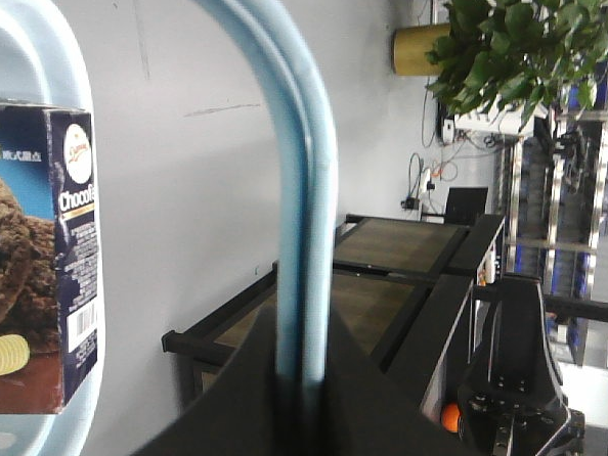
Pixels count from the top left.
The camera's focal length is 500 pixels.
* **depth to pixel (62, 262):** 200 mm
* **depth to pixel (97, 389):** 257 mm
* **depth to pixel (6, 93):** 213 mm
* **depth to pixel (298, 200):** 88 mm
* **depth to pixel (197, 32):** 1455 mm
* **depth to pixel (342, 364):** 93 mm
